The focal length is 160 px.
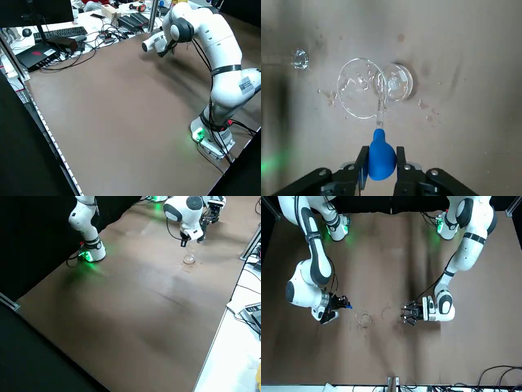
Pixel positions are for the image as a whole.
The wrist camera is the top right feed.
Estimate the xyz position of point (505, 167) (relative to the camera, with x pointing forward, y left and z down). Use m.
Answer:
(0.277, -0.199, 0.122)

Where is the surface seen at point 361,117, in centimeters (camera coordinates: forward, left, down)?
(39.4, 7.5, 4.7)

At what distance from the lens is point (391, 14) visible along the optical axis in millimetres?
323

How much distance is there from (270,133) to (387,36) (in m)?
0.588

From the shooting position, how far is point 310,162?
1.697ft

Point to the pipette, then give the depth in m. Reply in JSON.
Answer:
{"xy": [381, 157], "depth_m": 0.133}

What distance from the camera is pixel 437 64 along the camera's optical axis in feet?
0.980

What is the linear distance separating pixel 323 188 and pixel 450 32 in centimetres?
29.3

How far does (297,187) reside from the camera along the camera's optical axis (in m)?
0.088

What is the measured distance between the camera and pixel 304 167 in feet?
1.758

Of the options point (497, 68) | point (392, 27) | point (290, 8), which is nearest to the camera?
point (497, 68)

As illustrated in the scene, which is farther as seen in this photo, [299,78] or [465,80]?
[299,78]

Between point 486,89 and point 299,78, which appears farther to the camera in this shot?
point 299,78

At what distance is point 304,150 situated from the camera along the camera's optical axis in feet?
1.706

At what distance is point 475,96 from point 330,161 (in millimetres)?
432

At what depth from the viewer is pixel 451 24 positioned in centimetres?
27.8

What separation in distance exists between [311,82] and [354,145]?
22.0 cm

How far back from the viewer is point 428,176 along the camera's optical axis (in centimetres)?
10.0
